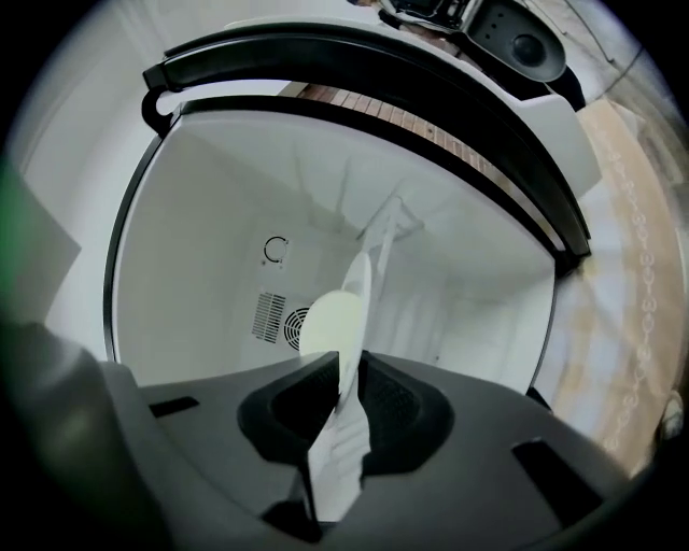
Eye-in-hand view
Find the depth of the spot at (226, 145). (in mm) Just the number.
92
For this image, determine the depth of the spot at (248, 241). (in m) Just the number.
0.259
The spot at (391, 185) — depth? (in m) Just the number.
0.116
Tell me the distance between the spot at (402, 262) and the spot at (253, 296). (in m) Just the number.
0.272
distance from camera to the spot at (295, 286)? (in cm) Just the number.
27.2
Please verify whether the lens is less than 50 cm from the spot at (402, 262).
yes
